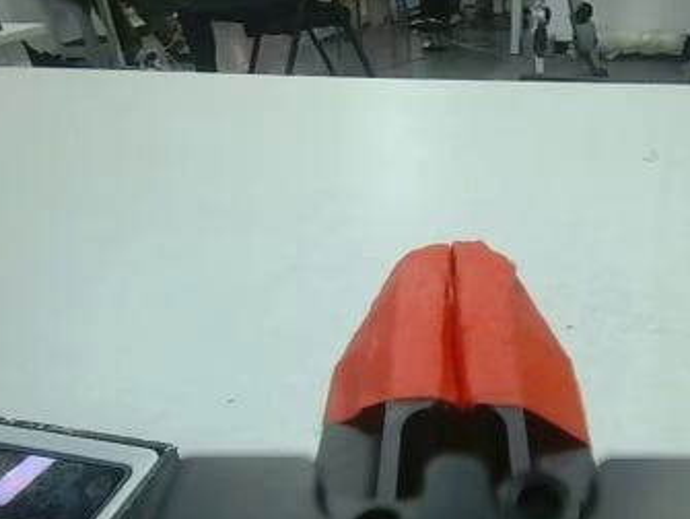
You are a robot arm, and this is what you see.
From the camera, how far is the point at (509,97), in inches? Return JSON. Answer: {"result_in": 23.1}
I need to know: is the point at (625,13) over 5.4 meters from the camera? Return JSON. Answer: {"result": false}
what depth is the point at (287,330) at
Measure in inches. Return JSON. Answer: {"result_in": 11.6}
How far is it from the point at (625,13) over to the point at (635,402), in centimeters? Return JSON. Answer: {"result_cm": 330.0}
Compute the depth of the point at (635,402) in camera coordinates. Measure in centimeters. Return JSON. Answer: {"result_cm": 22.0}
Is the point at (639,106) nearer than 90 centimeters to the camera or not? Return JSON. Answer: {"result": true}
